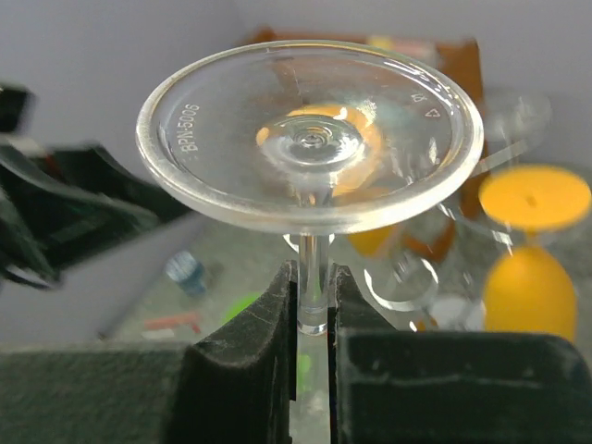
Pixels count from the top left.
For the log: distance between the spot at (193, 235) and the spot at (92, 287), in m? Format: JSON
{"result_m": 0.24}
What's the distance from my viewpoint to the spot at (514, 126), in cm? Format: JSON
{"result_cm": 33}
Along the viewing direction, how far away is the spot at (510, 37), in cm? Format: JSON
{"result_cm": 59}
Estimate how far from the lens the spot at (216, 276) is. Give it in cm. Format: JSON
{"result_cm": 87}
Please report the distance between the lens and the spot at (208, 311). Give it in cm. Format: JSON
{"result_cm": 81}
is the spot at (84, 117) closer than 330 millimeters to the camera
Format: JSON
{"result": false}
